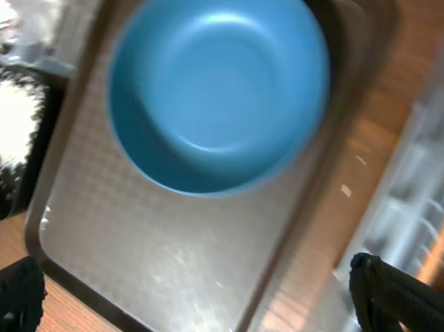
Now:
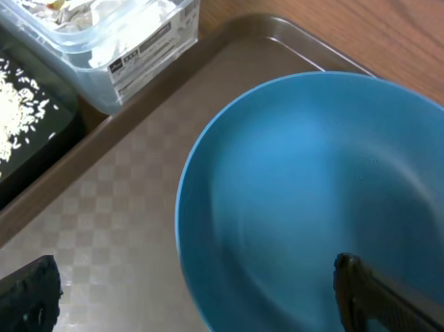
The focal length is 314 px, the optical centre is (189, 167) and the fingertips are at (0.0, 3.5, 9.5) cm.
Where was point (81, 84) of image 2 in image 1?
[43, 70]
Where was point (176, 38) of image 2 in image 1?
[79, 7]
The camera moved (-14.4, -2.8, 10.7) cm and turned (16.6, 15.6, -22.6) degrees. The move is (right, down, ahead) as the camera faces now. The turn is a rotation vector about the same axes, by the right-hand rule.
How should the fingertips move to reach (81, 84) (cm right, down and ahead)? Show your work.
Match in image 1: (43, 70)
Lens distortion: small
Without the rotation = (43, 70) rotated by (-16.6, -15.6, 22.6) degrees = (-21, 85)
Disparity in x = -21 - 81 = -102 px
Pixels from centre = -21 - 189 = -210 px
Depth = (focal length · move right - pixels from centre · move ahead) / disparity = (314 · (-14.4) - (-210) · 10.7) / (-102) = (-4521.6 - (-2247)) / (-102) = -2274.6 / (-102) = 22.3 cm
Right of the camera = (x - centre x) · depth / focal length = (81 - 189) · 22.3 / 314 = -7.7 cm
Down from the camera = (y - centre y) · depth / focal length = (84 - 167) · 22.3 / 314 = -5.9 cm
Offset = (right, down, depth) - fingertips = (-7.7, -5.9, 22.3) - (0.0, 3.5, 9.5) = (-7.7, -9.4, 12.8) cm
Would the fingertips close on that exact spot? no
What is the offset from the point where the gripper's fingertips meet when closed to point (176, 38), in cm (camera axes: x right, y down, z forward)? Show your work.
Match in image 1: (79, 7)
Lens distortion: small
Without the rotation = (79, 7) rotated by (-16.6, -15.6, 22.6) degrees = (49, 52)
Disparity in x = 49 - 176 = -127 px
Pixels from centre = 49 - 189 = -140 px
Depth = (focal length · move right - pixels from centre · move ahead) / disparity = (314 · (-14.4) - (-140) · 10.7) / (-127) = (-4521.6 - (-1498)) / (-127) = -3023.6 / (-127) = 23.8 cm
Right of the camera = (x - centre x) · depth / focal length = (176 - 189) · 23.8 / 314 = -1.0 cm
Down from the camera = (y - centre y) · depth / focal length = (38 - 167) · 23.8 / 314 = -9.8 cm
Offset = (right, down, depth) - fingertips = (-1.0, -9.8, 23.8) - (0.0, 3.5, 9.5) = (-1.0, -13.3, 14.3) cm
Would the fingertips close on that exact spot? no
